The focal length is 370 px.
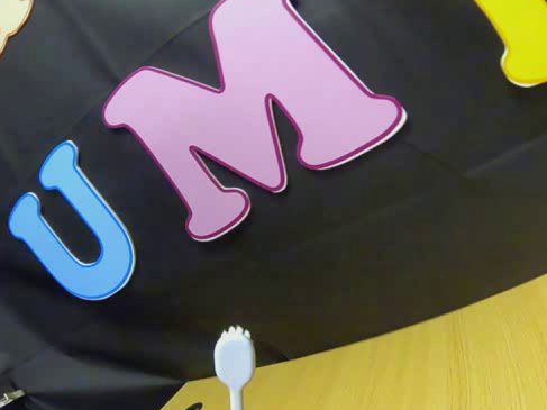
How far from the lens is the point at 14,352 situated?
28.41 inches

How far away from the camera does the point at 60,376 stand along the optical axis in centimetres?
71.3

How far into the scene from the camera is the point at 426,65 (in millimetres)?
373

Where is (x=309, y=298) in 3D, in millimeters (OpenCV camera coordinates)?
(57, 159, 533)

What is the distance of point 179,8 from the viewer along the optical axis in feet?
1.400

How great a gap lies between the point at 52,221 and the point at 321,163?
0.523 meters

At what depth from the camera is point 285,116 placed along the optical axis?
440mm

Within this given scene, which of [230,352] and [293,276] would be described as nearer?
[230,352]

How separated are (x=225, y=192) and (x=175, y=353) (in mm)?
437

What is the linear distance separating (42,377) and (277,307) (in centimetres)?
71.1

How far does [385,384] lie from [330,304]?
6.40 inches

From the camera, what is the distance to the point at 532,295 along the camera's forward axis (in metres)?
0.397

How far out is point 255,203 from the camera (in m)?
0.493

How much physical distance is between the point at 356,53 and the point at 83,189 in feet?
1.600

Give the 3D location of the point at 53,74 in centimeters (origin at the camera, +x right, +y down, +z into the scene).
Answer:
(-36.8, -27.9, 51.3)

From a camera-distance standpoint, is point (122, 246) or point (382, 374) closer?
point (382, 374)

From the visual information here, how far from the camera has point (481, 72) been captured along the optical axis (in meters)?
0.353

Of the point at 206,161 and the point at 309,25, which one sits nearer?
the point at 309,25

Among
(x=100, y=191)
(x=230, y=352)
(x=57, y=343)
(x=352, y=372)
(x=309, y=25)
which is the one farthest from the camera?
(x=57, y=343)

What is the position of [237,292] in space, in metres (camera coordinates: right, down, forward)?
(-0.057, 0.158, 0.561)

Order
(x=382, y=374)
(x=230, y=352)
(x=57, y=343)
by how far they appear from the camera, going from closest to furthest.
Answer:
(x=230, y=352), (x=382, y=374), (x=57, y=343)

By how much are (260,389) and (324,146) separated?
1.637ft

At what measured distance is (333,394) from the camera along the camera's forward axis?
1.512 feet
